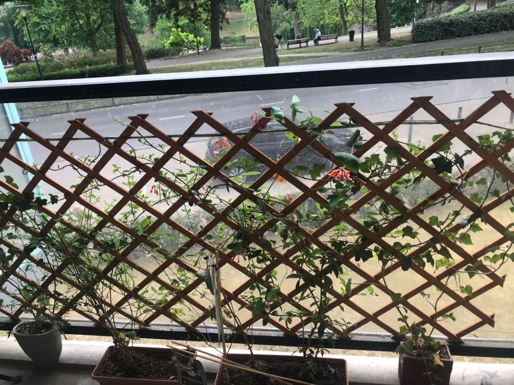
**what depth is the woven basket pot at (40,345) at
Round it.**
around 5 feet

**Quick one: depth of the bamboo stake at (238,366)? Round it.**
around 4 feet

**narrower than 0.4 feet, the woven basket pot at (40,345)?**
no

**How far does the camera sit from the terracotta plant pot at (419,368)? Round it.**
around 5 feet

